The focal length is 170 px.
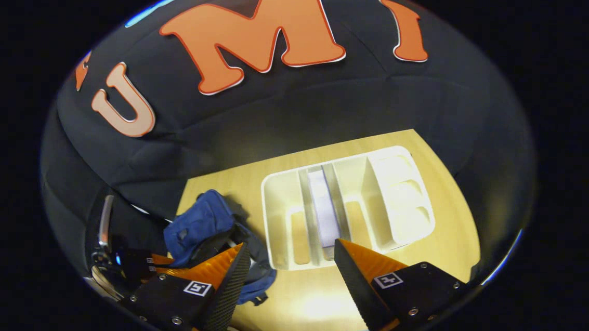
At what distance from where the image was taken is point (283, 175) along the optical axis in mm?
370

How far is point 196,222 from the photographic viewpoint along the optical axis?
0.417 meters

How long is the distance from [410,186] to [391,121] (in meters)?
0.351

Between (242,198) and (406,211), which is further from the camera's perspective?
(242,198)

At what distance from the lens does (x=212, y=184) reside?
2.167ft

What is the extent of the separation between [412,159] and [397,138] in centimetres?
31.9

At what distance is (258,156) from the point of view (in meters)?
0.606

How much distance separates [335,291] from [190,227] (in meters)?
0.457

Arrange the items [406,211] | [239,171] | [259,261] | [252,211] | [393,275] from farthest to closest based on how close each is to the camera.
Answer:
[239,171] > [252,211] > [259,261] > [406,211] > [393,275]

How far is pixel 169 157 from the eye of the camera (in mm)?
500

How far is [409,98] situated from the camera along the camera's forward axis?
0.443m

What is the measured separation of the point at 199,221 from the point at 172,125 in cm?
34.8

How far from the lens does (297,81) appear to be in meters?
0.373

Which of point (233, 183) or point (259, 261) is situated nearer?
point (259, 261)

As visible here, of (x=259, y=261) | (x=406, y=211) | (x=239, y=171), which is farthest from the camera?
(x=239, y=171)

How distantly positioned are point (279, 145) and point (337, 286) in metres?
0.525

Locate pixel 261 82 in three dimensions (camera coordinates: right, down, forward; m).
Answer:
(-0.077, -0.232, 0.358)

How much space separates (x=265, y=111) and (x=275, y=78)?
118 mm

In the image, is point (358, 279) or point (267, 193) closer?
point (358, 279)

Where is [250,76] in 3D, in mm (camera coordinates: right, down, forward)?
(-101, -243, 337)

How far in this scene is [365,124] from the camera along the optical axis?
54.3 cm

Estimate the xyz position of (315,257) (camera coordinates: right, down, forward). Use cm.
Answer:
(5.9, 26.7, 36.4)

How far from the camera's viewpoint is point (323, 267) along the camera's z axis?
1.123 feet
